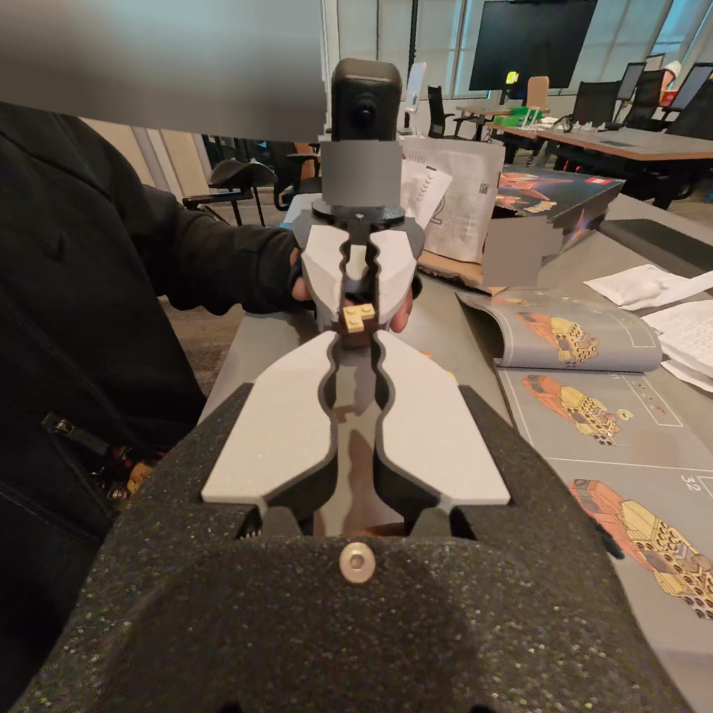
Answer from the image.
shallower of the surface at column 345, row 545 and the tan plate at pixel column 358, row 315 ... surface at column 345, row 545
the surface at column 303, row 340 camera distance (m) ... 0.321
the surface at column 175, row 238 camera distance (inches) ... 13.8
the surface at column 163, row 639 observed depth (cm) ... 4.1
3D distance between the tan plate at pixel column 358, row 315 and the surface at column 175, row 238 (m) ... 0.313
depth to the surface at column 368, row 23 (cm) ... 495.4
